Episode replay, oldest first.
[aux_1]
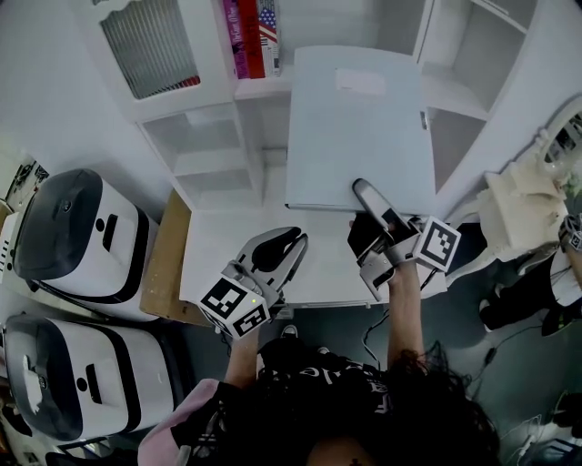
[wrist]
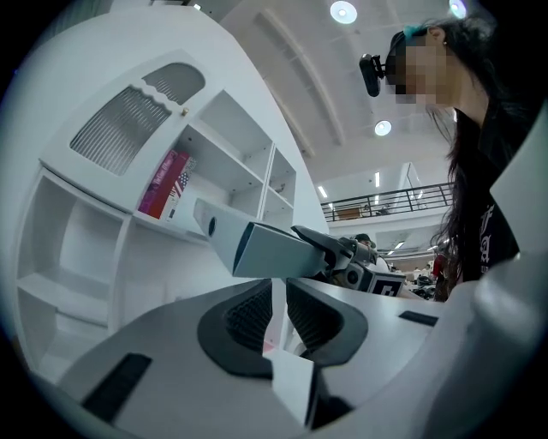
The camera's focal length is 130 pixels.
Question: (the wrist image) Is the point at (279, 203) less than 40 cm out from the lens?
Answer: no

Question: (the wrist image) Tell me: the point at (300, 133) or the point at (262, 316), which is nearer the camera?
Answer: the point at (262, 316)

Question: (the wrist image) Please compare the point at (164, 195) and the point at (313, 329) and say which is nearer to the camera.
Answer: the point at (313, 329)

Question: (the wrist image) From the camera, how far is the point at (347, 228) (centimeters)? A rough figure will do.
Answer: around 378 cm

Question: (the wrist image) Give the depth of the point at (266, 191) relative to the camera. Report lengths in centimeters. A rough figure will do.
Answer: around 62 cm

